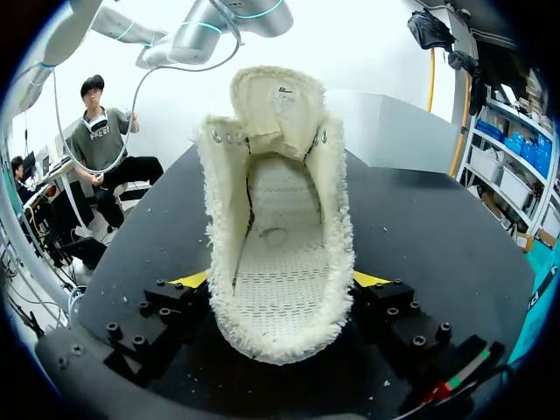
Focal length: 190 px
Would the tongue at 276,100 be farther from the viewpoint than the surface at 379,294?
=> Yes.
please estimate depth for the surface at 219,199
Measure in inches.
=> Roughly 3.8 in.
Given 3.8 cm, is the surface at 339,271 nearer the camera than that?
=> No.
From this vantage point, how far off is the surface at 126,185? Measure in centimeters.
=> Roughly 112.9 cm.
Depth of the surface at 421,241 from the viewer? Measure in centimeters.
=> Roughly 15.5 cm.
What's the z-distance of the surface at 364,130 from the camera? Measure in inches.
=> Roughly 12.3 in.
